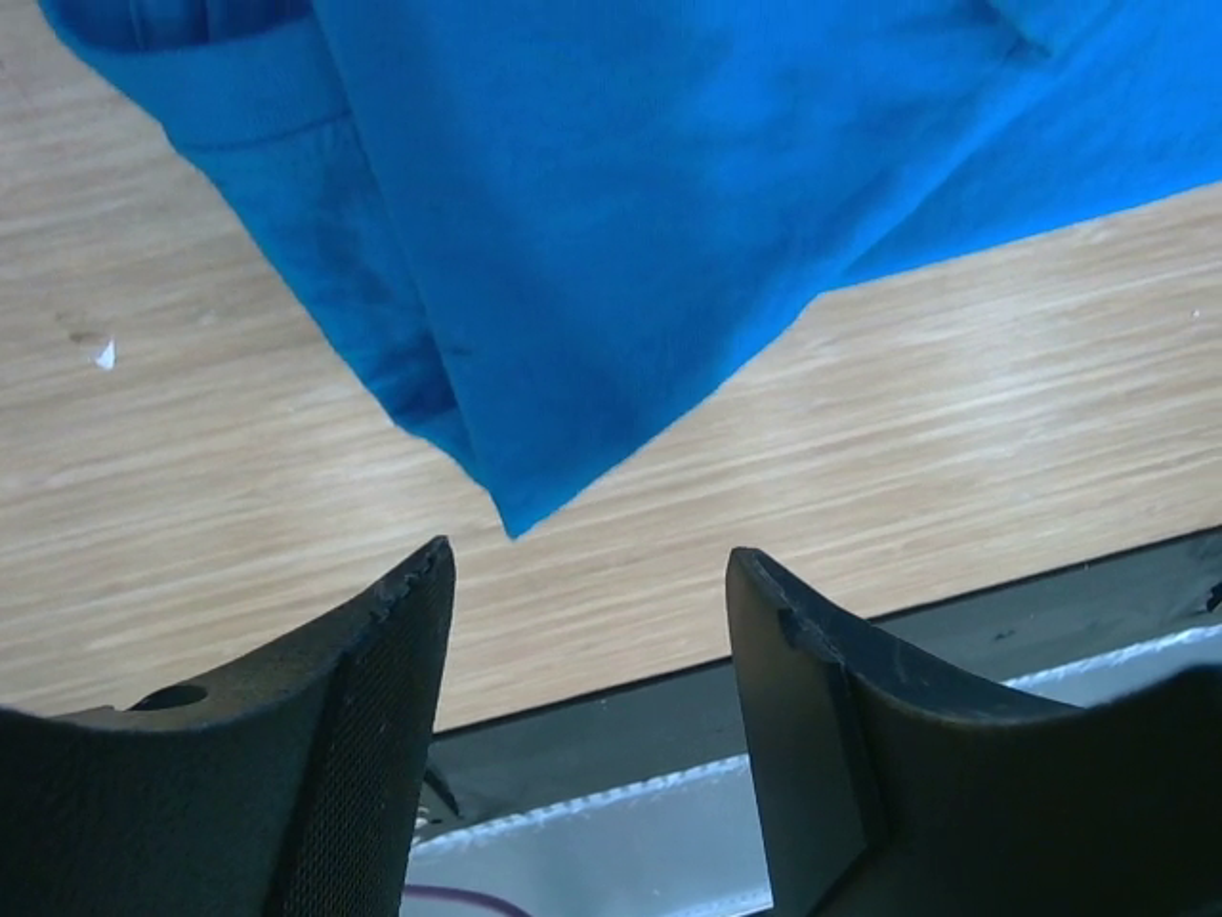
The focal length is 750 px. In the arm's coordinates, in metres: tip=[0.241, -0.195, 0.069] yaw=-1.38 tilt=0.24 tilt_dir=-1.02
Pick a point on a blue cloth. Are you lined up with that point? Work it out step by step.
Blue cloth: at (545, 211)
Going straight down, the gripper lands at: (571, 469)
Offset right in the picture ≈ -0.001 m
Offset up in the picture ≈ 0.053 m
Picture right, in the arm's axes = (cos(yaw), sin(yaw)) = (cos(-1.38), sin(-1.38)) = (0.190, -0.982)
Picture up, in the arm's axes = (-sin(yaw), cos(yaw)) = (0.982, 0.190)
Move = offset right · picture right + offset up · picture up = -0.001 · (0.190, -0.982) + 0.053 · (0.982, 0.190) = (0.052, 0.011) m
Target = tip + move = (0.241, -0.195) + (0.052, 0.011) = (0.293, -0.184) m
Distance to move = √(0.052² + 0.011²) = 0.053 m
Lined up (within 0.02 m)? 0.053 ≥ 0.02, so no
